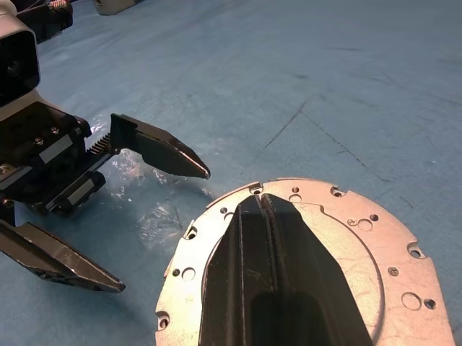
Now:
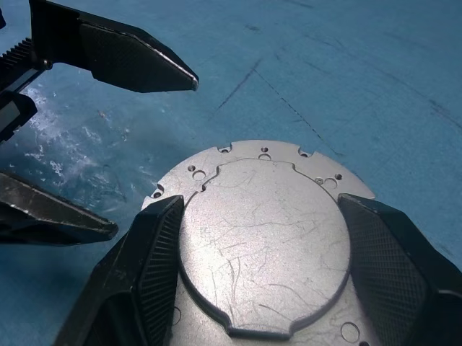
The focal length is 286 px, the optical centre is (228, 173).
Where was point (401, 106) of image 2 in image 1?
[461, 128]
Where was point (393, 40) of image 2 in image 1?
[450, 66]
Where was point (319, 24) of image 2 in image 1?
[366, 64]
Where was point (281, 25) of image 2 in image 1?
[327, 70]
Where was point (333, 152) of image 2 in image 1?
[379, 179]
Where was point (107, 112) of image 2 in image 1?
hidden
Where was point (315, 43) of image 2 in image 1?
[361, 81]
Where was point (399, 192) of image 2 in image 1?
[459, 216]
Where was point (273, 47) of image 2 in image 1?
[320, 89]
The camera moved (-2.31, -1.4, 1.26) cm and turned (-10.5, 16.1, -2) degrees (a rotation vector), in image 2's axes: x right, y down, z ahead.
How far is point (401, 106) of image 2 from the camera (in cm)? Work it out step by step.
Match in image 1: (461, 128)
Lens distortion: small
With the camera's turn undone = (461, 128) rotated by (10.5, -16.1, 2) degrees = (358, 90)
Disparity in x = 358 - 401 = -43 px
Pixels from centre = 358 - 228 = 130 px
Depth = (focal length * move right - pixels from centre * move ahead) / disparity = (286 * (-2.31) - 130 * 1.26) / (-43) = (-660.66 - 163.8) / (-43) = -824.46 / (-43) = 19.2 cm
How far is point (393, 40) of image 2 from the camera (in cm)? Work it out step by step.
Match in image 1: (450, 66)
Lens distortion: small
With the camera's turn undone = (450, 66) rotated by (10.5, -16.1, 2) degrees = (357, 31)
Disparity in x = 357 - 393 = -36 px
Pixels from centre = 357 - 228 = 129 px
Depth = (focal length * move right - pixels from centre * move ahead) / disparity = (286 * (-2.31) - 129 * 1.26) / (-36) = (-660.66 - 162.54) / (-36) = -823.2 / (-36) = 22.9 cm
